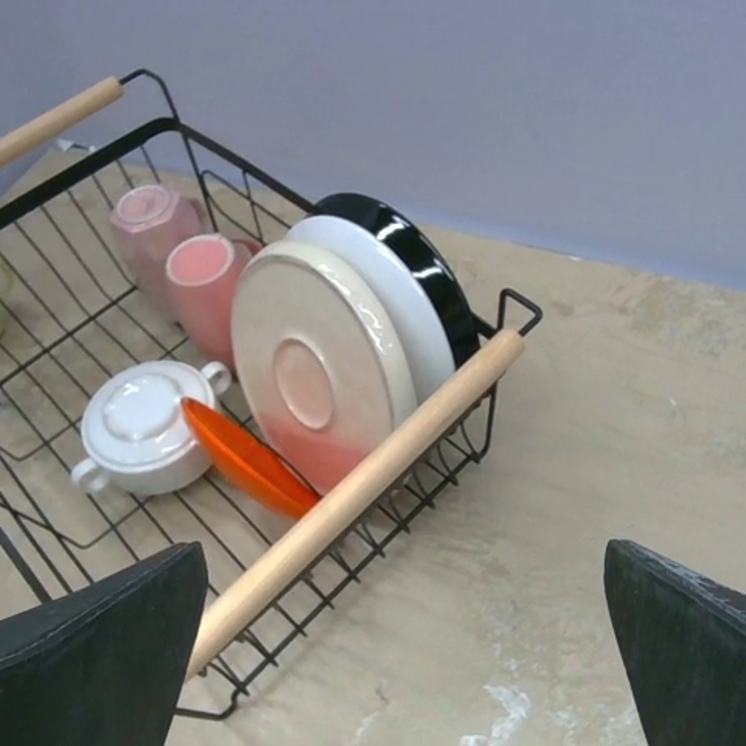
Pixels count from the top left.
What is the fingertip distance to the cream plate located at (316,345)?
roughly 34.2 centimeters
